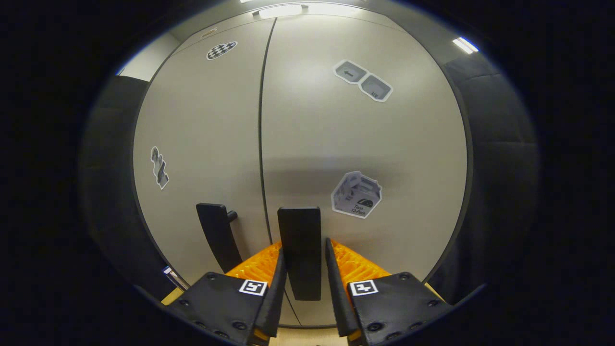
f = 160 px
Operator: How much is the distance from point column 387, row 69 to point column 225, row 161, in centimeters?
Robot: It comes to 19.5 centimeters.
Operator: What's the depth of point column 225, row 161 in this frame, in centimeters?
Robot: It's about 12.3 centimeters away.
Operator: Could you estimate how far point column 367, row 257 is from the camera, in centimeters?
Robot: Depth: 13.5 centimeters.
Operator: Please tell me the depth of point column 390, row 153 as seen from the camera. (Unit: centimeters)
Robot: That's 12.1 centimeters.
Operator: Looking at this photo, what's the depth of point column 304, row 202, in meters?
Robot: Looks like 0.127 meters.
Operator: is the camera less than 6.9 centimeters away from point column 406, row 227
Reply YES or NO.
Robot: NO
